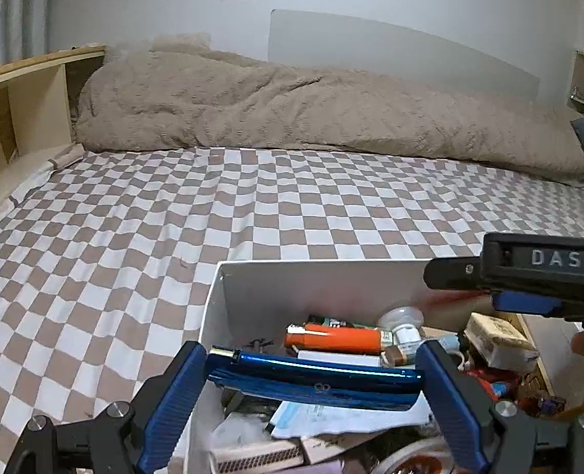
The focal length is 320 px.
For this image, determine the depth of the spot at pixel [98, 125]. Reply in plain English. Maybe 70.4 cm.
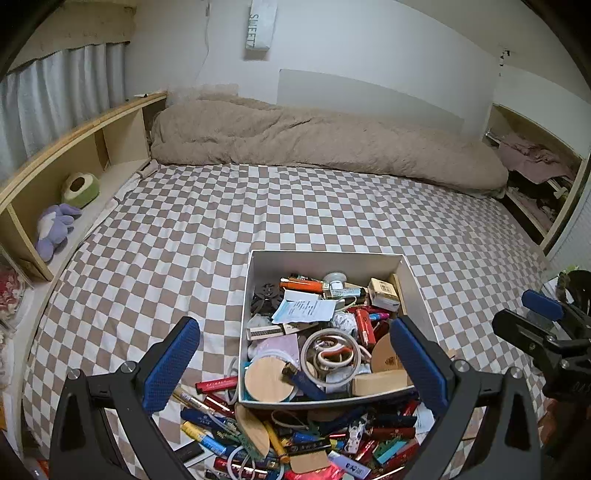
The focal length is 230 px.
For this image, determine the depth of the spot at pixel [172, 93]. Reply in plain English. Maybe 79.6 cm.
